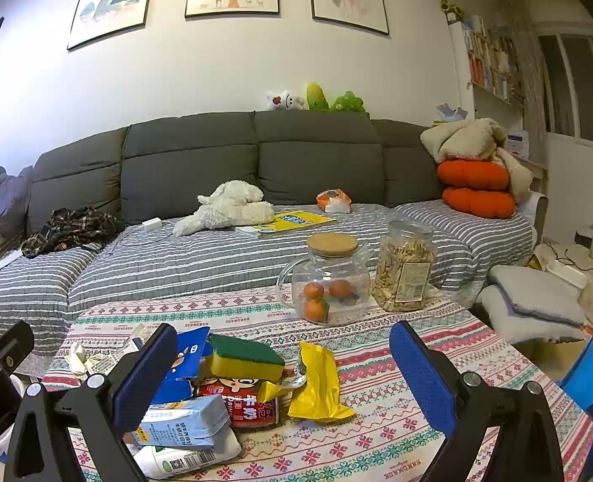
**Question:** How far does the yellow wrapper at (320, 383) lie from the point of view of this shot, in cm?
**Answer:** Around 25.4 cm.

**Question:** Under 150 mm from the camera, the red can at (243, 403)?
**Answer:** Nope.

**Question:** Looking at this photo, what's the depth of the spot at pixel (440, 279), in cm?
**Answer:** That's 66.6 cm.

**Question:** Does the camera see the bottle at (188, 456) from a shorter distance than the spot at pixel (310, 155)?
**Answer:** Yep.

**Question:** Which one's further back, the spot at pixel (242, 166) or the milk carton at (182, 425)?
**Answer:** The spot at pixel (242, 166) is further.

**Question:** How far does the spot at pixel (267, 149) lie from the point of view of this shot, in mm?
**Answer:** About 1021 mm.

